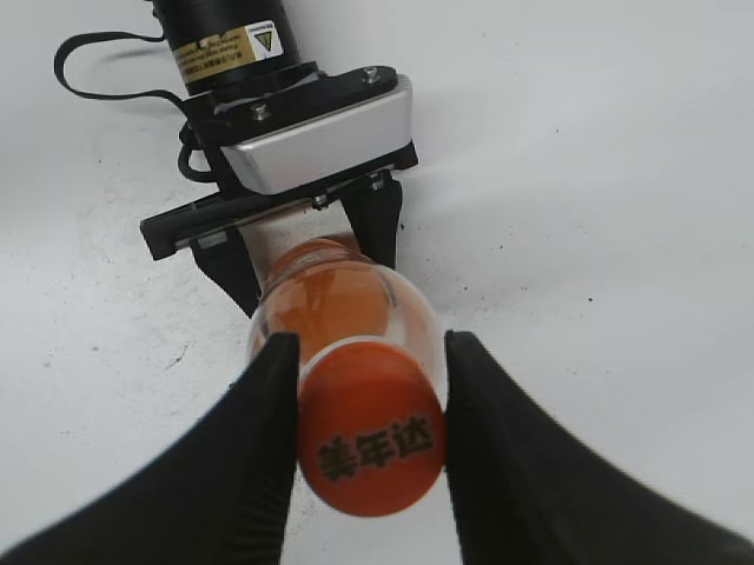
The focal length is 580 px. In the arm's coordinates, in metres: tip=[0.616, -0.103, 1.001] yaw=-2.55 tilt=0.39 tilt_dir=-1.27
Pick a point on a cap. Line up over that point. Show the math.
Cap: pixel (371, 430)
Going straight down, the gripper lands at: (374, 381)
Error right in the image ~ -0.003 m
Error up in the image ~ -0.006 m
Image right, in the arm's axes = (cos(yaw), sin(yaw)) = (cos(-2.55), sin(-2.55)) = (-0.830, -0.558)
Image up, in the arm's axes = (-sin(yaw), cos(yaw)) = (0.558, -0.830)
Move = error right * image right + error up * image up = -0.003 * (-0.830, -0.558) + (-0.006) * (0.558, -0.830) = (-0.001, 0.007) m
New position = tip + move = (0.616, -0.103) + (-0.001, 0.007) = (0.615, -0.096) m
Length of the move = sqrt((-0.001)**2 + 0.007**2) = 0.007 m
Already lined up (within 0.02 m)? 0.007 < 0.02, so yes
